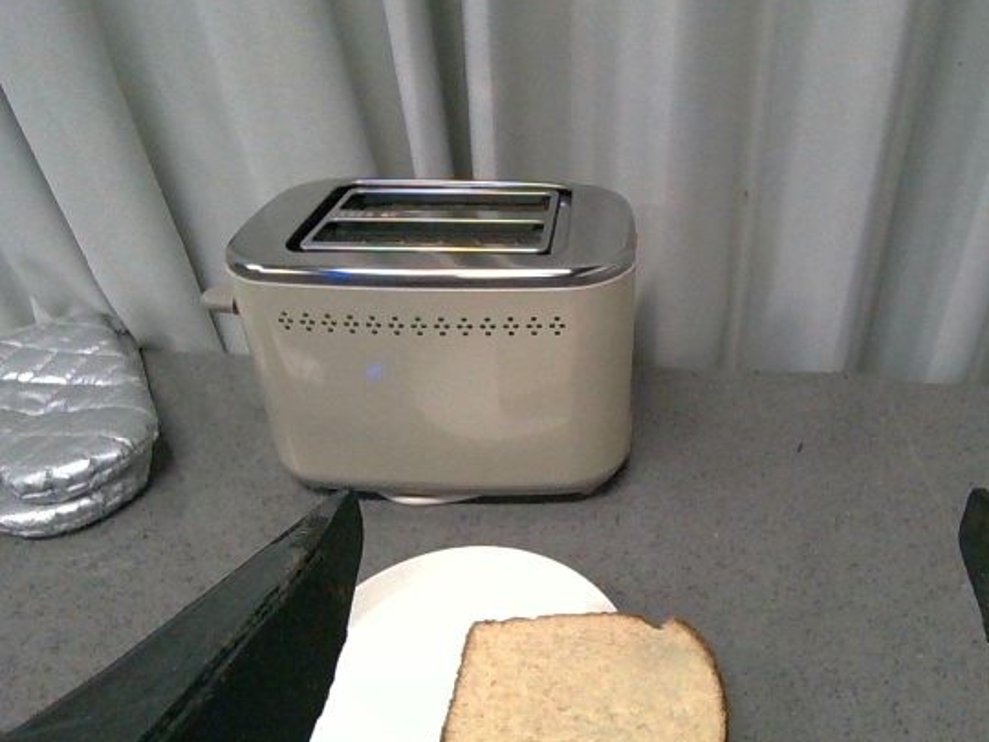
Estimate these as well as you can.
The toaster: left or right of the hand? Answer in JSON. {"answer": "left"}
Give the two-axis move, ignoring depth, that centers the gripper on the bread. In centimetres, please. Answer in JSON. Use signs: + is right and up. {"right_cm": -0.6, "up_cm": -25.8}
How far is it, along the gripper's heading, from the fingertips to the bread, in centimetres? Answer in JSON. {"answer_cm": 14.7}
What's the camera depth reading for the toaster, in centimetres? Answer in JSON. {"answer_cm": 42.7}
